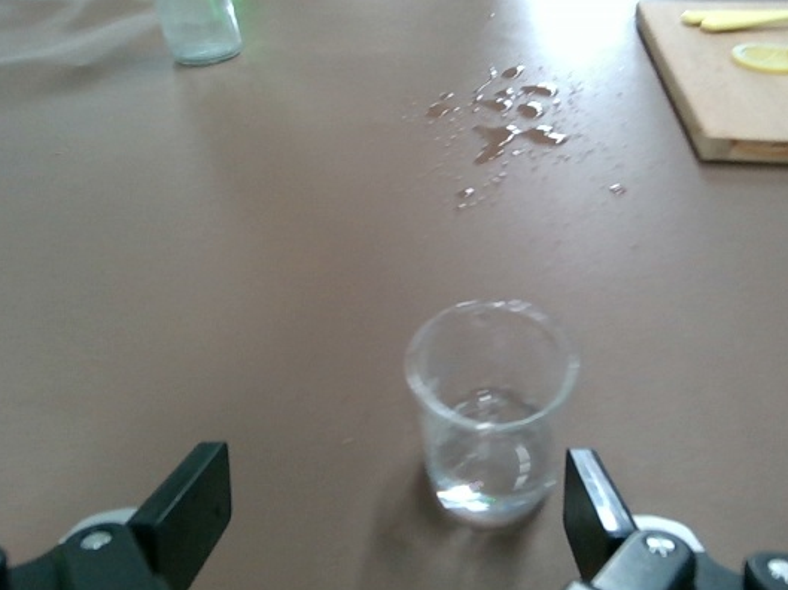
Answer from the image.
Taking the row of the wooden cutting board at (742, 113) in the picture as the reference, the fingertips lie below it.
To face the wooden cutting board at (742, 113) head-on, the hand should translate 21.6 centimetres to the right and 12.5 centimetres up.
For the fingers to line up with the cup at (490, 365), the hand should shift 3.3 centimetres to the right.
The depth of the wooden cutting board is 38.5 centimetres.
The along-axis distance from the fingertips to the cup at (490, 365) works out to 7.9 centimetres.
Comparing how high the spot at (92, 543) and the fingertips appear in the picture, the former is lower.
